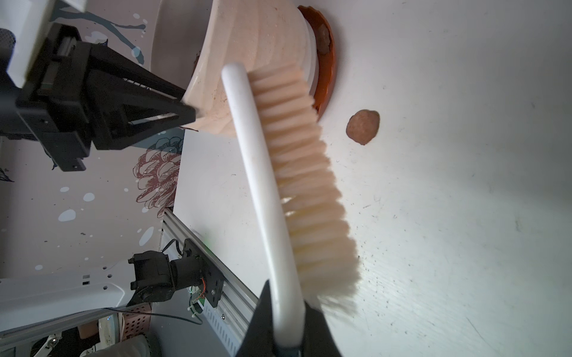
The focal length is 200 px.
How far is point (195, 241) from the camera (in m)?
0.537
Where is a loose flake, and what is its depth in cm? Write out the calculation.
Position in the image: (363, 126)
Opposite edges: (350, 118), (377, 132)
Size in pixels = √((377 − 350)² + (132 − 118)²) = 30 px
True size ≈ 3.9 cm
Depth = focal length × true size / size in pixels = 200 × 3.9 / 30 = 26.0 cm
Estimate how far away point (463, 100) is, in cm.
19.0
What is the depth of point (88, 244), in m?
0.585
